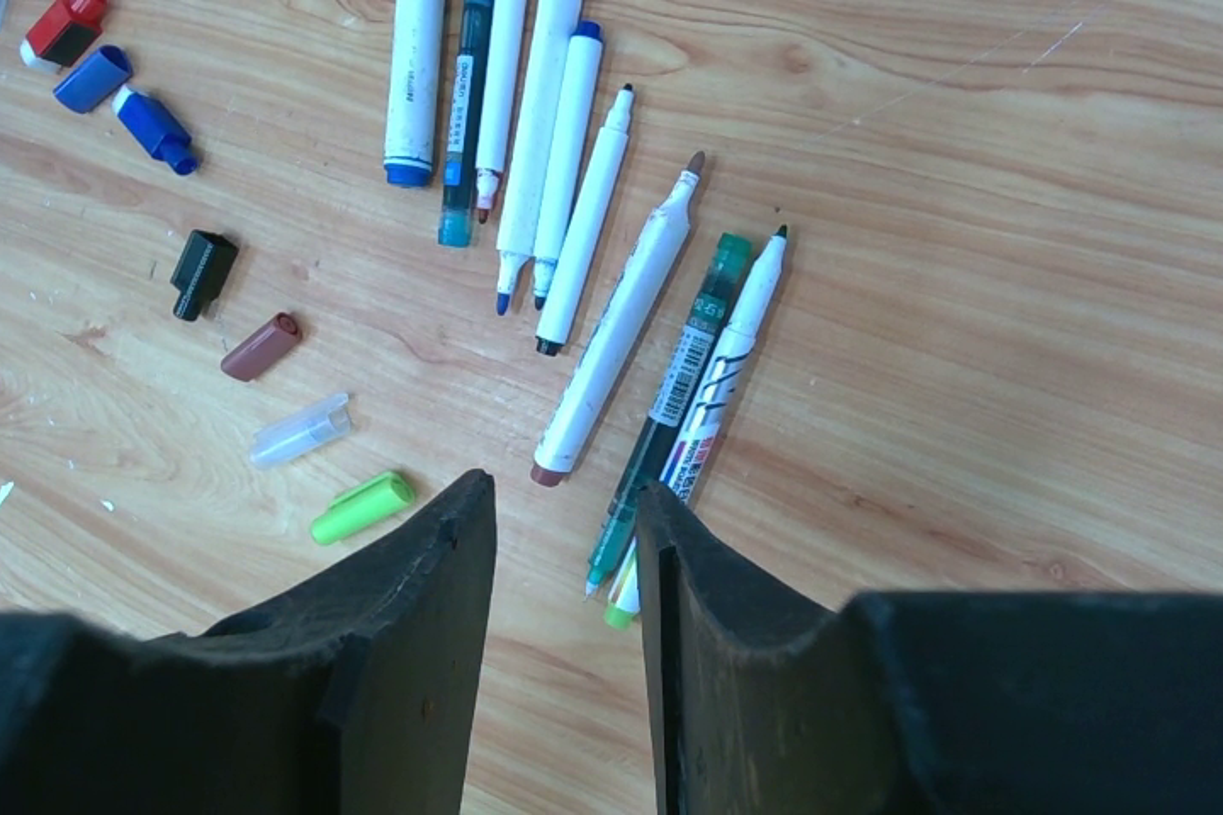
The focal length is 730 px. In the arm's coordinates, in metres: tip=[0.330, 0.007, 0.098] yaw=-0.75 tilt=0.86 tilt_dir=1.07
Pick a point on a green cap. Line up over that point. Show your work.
Green cap: at (381, 496)
Spot straight below the gripper: (646, 448)
Offset right in the picture ≈ -0.095 m
Offset up in the picture ≈ -0.020 m
Picture right, in the arm's axes = (cos(yaw), sin(yaw)) = (cos(-0.75), sin(-0.75)) = (0.732, -0.682)
Picture up, in the arm's axes = (-sin(yaw), cos(yaw)) = (0.682, 0.732)
Move = offset right × picture right + offset up × picture up = -0.095 × (0.732, -0.682) + (-0.020) × (0.682, 0.732) = (-0.083, 0.050) m
Target = tip + move = (0.330, 0.007) + (-0.083, 0.050) = (0.247, 0.057) m
Distance to move = √((-0.083)² + 0.050²) = 0.097 m
Lined up before the move (within 0.02 m)? 0.097 ≥ 0.02, so no
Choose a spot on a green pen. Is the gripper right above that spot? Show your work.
Green pen: at (732, 253)
Spot straight below the gripper: (646, 448)
Offset right in the picture ≈ 0.026 m
Offset up in the picture ≈ 0.057 m
Picture right, in the arm's axes = (cos(yaw), sin(yaw)) = (cos(-0.75), sin(-0.75)) = (0.732, -0.682)
Picture up, in the arm's axes = (-sin(yaw), cos(yaw)) = (0.682, 0.732)
Move = offset right × picture right + offset up × picture up = 0.026 × (0.732, -0.682) + 0.057 × (0.682, 0.732) = (0.058, 0.024) m
Target = tip + move = (0.330, 0.007) + (0.058, 0.024) = (0.388, 0.031) m
Distance to move = √(0.058² + 0.024²) = 0.063 m
Lined up (within 0.02 m)? 0.063 ≥ 0.02, so no
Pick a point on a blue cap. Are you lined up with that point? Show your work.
Blue cap: at (97, 77)
Spot straight below the gripper: (646, 448)
Offset right in the picture ≈ -0.214 m
Offset up in the picture ≈ 0.138 m
Picture right, in the arm's axes = (cos(yaw), sin(yaw)) = (cos(-0.75), sin(-0.75)) = (0.732, -0.682)
Picture up, in the arm's axes = (-sin(yaw), cos(yaw)) = (0.682, 0.732)
Move = offset right × picture right + offset up × picture up = -0.214 × (0.732, -0.682) + 0.138 × (0.682, 0.732) = (-0.063, 0.247) m
Target = tip + move = (0.330, 0.007) + (-0.063, 0.247) = (0.267, 0.254) m
Distance to move = √((-0.063)² + 0.247²) = 0.255 m
Lined up (within 0.02 m)? 0.255 ≥ 0.02, so no
